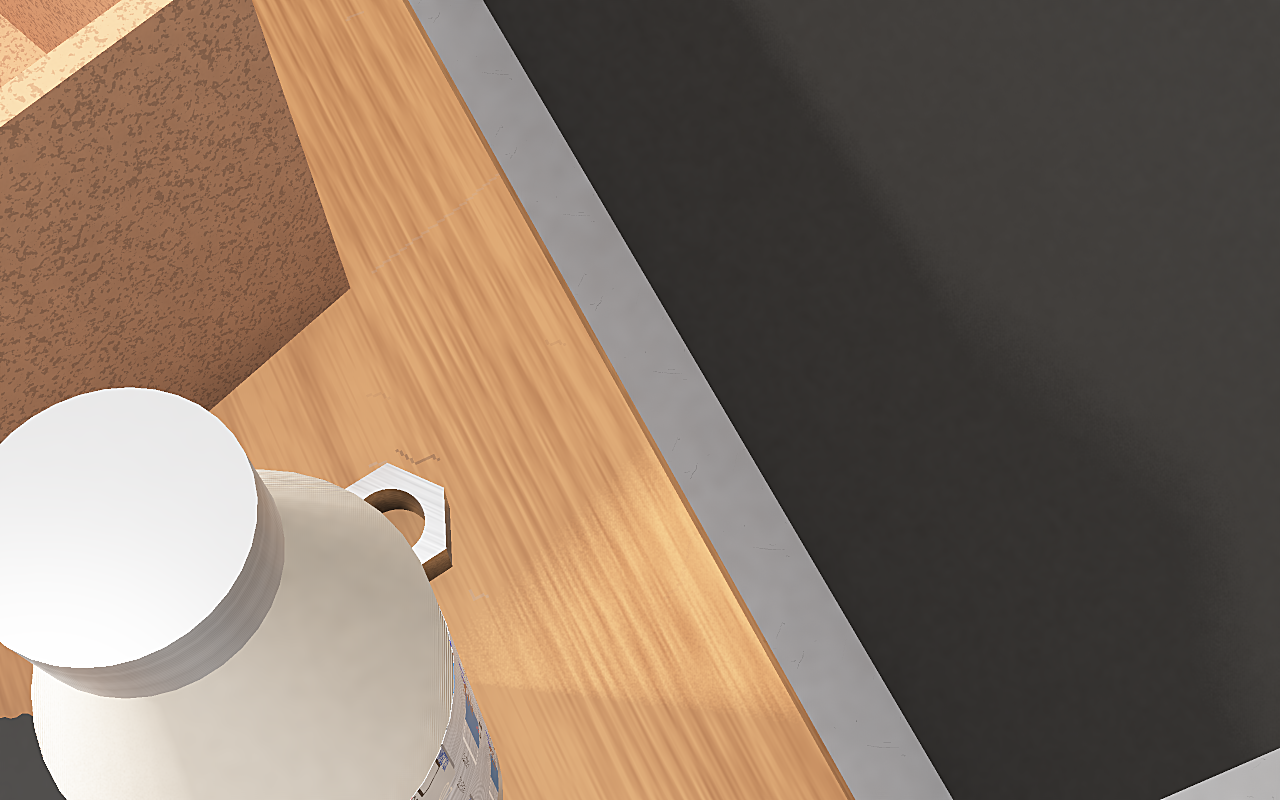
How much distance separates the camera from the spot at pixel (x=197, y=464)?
0.141 meters.
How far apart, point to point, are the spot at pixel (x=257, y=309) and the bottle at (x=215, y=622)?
0.199 meters.
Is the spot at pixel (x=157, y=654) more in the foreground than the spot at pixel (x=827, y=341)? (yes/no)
Yes.
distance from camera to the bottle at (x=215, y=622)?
0.136 meters.
